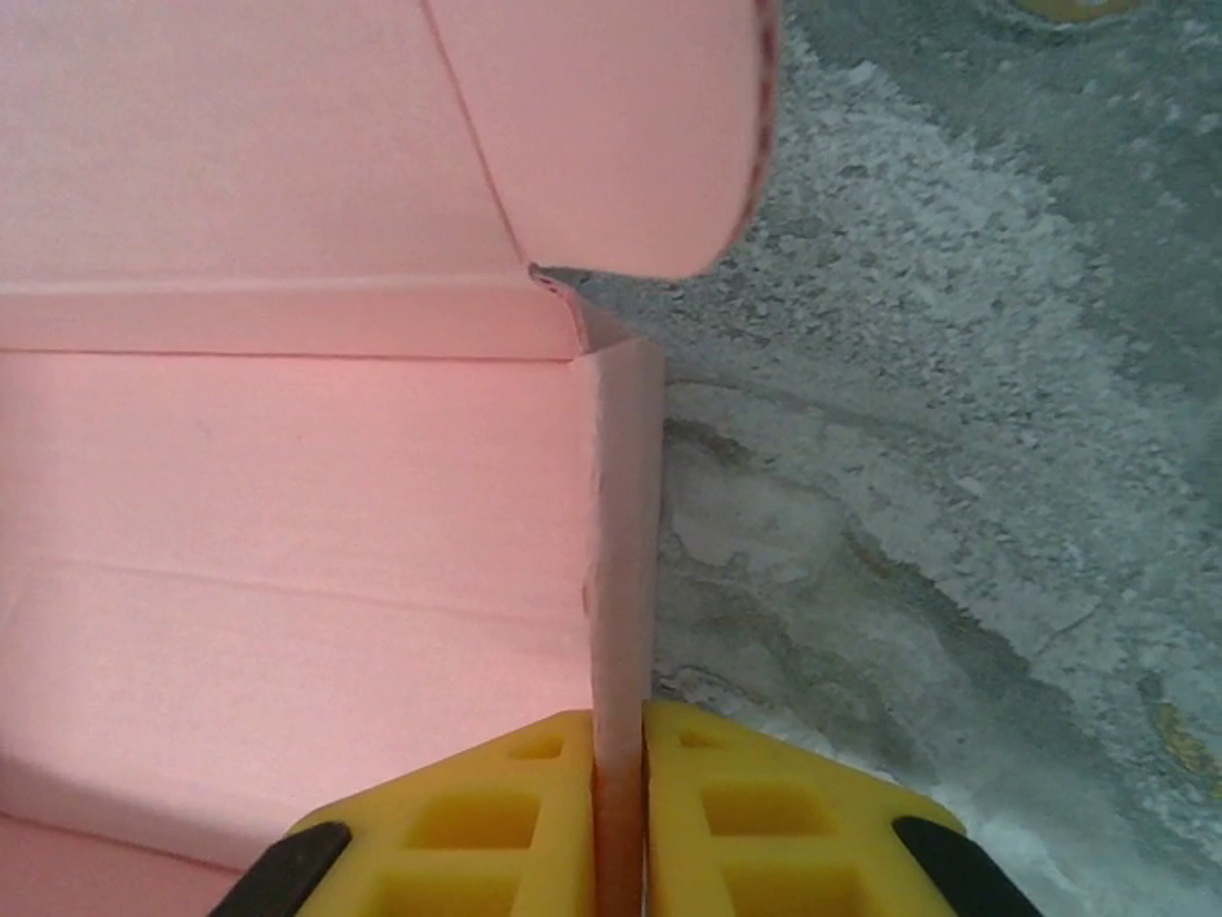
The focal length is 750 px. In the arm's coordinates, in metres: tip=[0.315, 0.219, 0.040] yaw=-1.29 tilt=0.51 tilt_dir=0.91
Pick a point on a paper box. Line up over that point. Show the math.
Paper box: at (329, 459)
Where the gripper would land: (670, 679)
Offset right in the picture ≈ -0.053 m
Offset up in the picture ≈ 0.036 m
Picture right, in the arm's axes = (cos(yaw), sin(yaw)) = (cos(-1.29), sin(-1.29)) = (0.277, -0.961)
Picture up, in the arm's axes = (-sin(yaw), cos(yaw)) = (0.961, 0.277)
Move = offset right × picture right + offset up × picture up = -0.053 × (0.277, -0.961) + 0.036 × (0.961, 0.277) = (0.020, 0.061) m
New position = tip + move = (0.315, 0.219) + (0.020, 0.061) = (0.335, 0.280) m
Length of the move = √(0.020² + 0.061²) = 0.064 m
Lined up before moving (within 0.02 m)? 0.064 ≥ 0.02, so no
